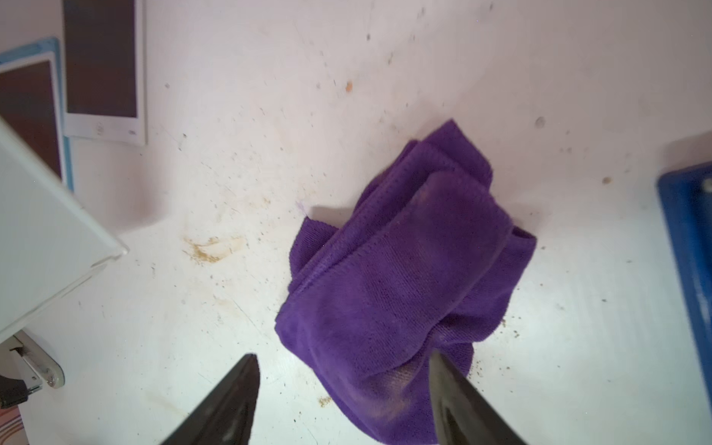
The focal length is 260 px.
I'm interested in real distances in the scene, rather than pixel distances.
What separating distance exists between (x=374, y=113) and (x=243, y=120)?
12.0 centimetres

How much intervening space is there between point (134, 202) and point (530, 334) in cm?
39.3

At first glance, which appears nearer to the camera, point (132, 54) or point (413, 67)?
point (413, 67)

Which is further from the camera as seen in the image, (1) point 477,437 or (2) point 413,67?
(2) point 413,67

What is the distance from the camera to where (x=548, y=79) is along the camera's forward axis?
0.154 m

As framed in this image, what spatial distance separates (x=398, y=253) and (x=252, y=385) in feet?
0.280

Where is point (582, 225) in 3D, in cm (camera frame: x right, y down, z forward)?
(13.5, 0.2, 15.7)

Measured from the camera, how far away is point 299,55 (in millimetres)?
201

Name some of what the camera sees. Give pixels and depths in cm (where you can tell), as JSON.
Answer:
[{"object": "blue stapler", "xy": [692, 252]}, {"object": "purple cloth", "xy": [397, 278], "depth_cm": 13.6}]

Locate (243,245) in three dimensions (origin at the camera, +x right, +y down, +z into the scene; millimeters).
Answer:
(-107, 20, 238)

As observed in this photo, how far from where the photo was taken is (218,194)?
0.241 m

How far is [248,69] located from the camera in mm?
217

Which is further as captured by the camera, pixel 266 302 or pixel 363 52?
pixel 266 302

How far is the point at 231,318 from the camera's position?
0.253m

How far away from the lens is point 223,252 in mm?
247

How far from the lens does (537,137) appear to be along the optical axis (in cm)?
15.9

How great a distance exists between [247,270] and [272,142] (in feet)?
0.373

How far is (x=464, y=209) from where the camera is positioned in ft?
0.436
